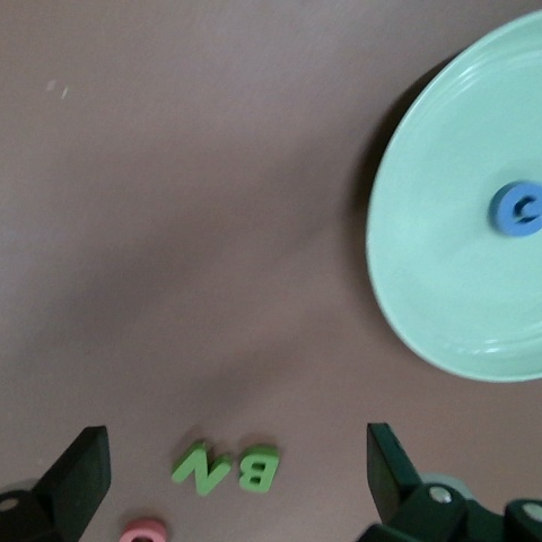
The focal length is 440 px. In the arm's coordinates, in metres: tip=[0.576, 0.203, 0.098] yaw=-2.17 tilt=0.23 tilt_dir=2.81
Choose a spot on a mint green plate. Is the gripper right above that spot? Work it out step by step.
Mint green plate: pixel (491, 305)
Spot straight below the gripper: (235, 317)
Offset right in the image ≈ 0.155 m
Offset up in the image ≈ 0.003 m
Image right, in the arm's axes = (cos(yaw), sin(yaw)) = (cos(-2.17), sin(-2.17)) = (-0.564, -0.826)
Image up, in the arm's axes = (-sin(yaw), cos(yaw)) = (0.826, -0.564)
Move = offset right × image right + offset up × image up = 0.155 × (-0.564, -0.826) + 0.003 × (0.826, -0.564) = (-0.085, -0.130) m
New position = tip + move = (0.576, 0.203) + (-0.085, -0.130) = (0.491, 0.073) m
Distance to move = √((-0.085)² + (-0.130)²) = 0.155 m
Lined up (within 0.02 m)? 0.155 ≥ 0.02, so no
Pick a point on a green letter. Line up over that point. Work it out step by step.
Green letter: pixel (260, 460)
Spot straight below the gripper: (235, 317)
Offset right in the image ≈ 0.013 m
Offset up in the image ≈ -0.104 m
Image right, in the arm's axes = (cos(yaw), sin(yaw)) = (cos(-2.17), sin(-2.17)) = (-0.564, -0.826)
Image up, in the arm's axes = (-sin(yaw), cos(yaw)) = (0.826, -0.564)
Move = offset right × image right + offset up × image up = 0.013 × (-0.564, -0.826) + (-0.104) × (0.826, -0.564) = (-0.093, 0.048) m
New position = tip + move = (0.576, 0.203) + (-0.093, 0.048) = (0.483, 0.251) m
Distance to move = √((-0.093)² + 0.048²) = 0.105 m
Lined up to begin with (within 0.02 m)? 0.105 ≥ 0.02, so no
